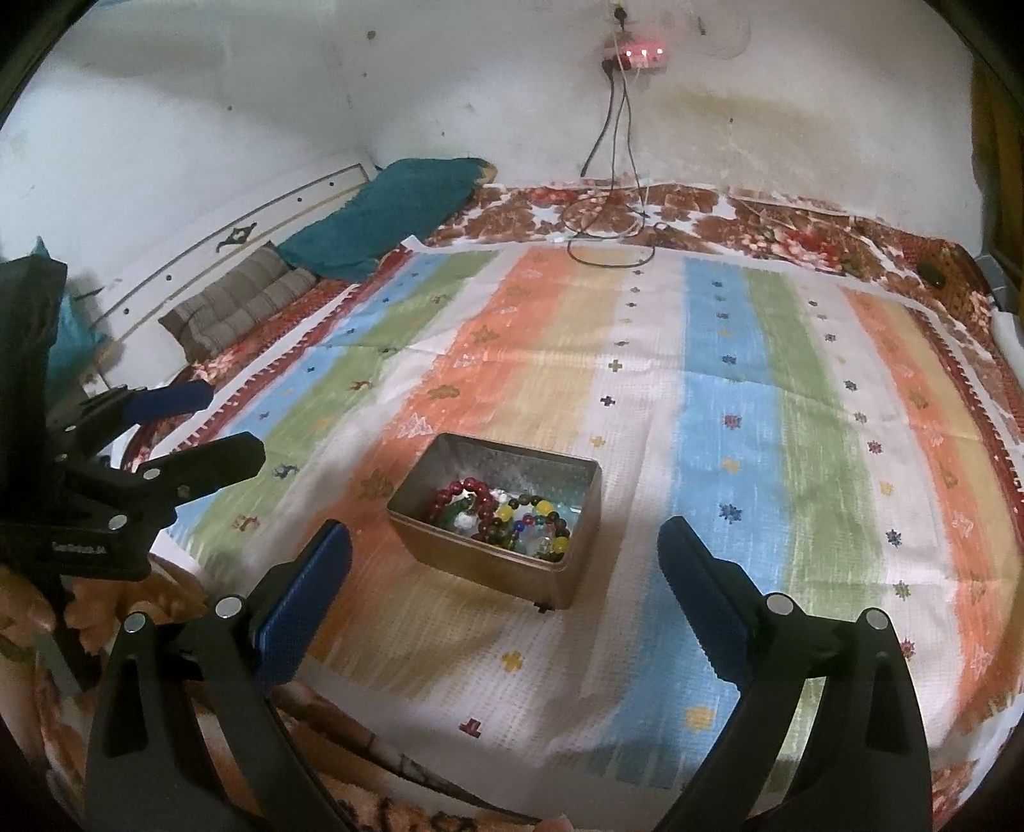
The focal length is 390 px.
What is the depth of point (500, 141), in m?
1.007
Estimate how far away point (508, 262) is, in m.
0.756
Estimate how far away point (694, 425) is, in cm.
37.7
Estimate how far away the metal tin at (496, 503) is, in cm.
31.3
